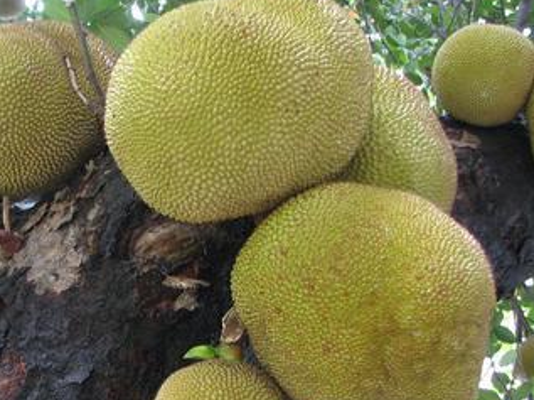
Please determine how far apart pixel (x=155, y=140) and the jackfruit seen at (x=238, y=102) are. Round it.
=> About 10 centimeters.
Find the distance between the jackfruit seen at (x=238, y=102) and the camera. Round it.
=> About 149 centimeters.
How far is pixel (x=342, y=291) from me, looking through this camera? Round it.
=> About 146 centimeters.
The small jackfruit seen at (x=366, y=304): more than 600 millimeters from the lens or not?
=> Yes.
